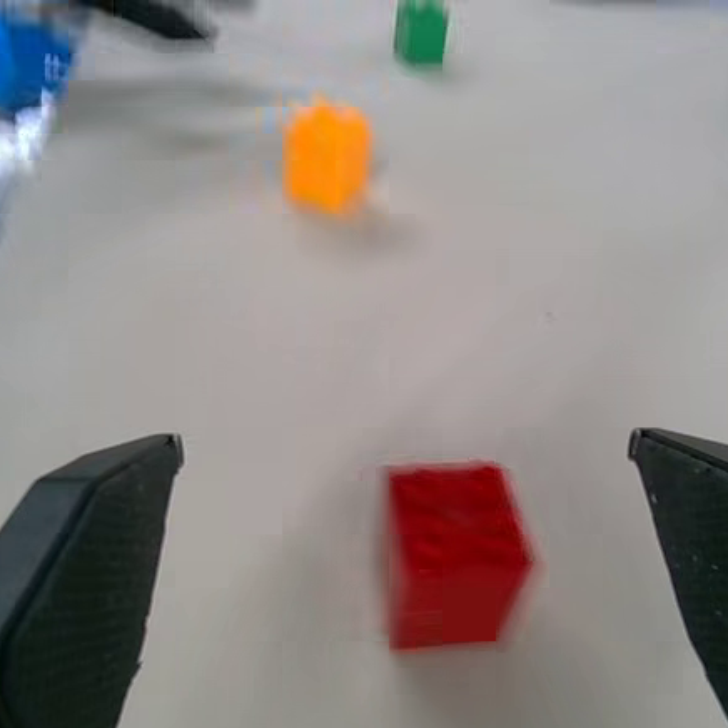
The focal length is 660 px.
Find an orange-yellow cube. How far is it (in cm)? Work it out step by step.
Pixel: (328, 137)
Edge pixels: (323, 209), (330, 104)
Size in pixels = √((330 - 323)² + (209 - 104)²) = 105 px
True size ≈ 5.0 cm
Distance from the camera = focal length × true size / size in pixels = 660 × 5.0 / 105 = 31.4 cm
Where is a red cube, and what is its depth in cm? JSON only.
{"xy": [461, 560], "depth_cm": 15.0}
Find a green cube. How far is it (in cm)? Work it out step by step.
Pixel: (419, 37)
Edge pixels: (396, 32), (446, 32)
Size in pixels = 446 - 396 = 50 px
True size ≈ 3.9 cm
Distance from the camera = focal length × true size / size in pixels = 660 × 3.9 / 50 = 51.5 cm
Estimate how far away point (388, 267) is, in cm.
30.6
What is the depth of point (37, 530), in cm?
6.7
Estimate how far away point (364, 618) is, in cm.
18.0
